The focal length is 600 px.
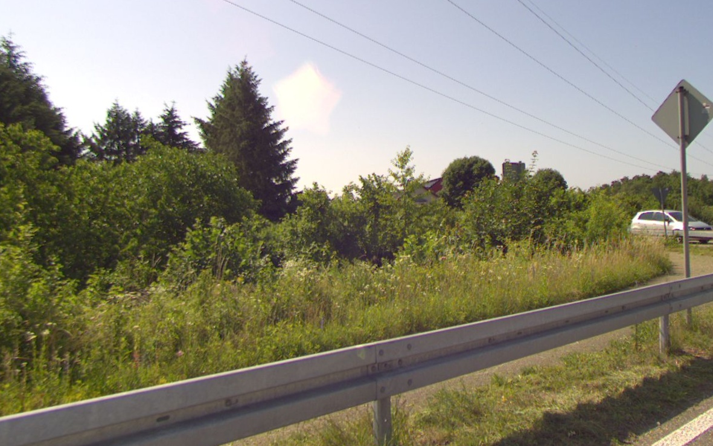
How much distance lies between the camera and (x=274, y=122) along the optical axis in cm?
4288

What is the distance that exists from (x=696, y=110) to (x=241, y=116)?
125ft

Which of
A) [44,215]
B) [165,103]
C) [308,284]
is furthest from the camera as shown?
[165,103]

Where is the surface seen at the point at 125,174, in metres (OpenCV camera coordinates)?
(-9.74, -1.97, 25.13)

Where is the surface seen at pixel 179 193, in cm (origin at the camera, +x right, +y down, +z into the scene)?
(-724, -119, 2442)

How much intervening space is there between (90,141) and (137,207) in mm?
41828

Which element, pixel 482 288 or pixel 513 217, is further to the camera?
pixel 513 217

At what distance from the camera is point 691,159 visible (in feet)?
23.7

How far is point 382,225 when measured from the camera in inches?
933

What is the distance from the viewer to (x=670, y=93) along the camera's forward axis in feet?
24.1

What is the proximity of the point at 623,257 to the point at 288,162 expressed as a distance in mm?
32339

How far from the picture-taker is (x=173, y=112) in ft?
217

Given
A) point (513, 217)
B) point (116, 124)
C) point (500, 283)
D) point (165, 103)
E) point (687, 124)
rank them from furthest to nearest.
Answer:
point (165, 103)
point (116, 124)
point (513, 217)
point (500, 283)
point (687, 124)

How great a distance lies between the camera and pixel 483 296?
32.0 feet

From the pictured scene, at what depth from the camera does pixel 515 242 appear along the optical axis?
52.8 feet

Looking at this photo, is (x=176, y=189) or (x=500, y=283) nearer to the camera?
(x=500, y=283)

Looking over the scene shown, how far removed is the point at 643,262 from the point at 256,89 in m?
32.4

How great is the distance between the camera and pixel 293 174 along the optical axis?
42186mm

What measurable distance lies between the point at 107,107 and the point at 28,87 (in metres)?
21.2

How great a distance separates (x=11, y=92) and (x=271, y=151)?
1597 centimetres

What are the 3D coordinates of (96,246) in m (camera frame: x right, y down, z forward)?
(-8.99, 0.78, 20.76)

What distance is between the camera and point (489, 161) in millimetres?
72111

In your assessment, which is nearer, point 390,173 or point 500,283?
point 500,283
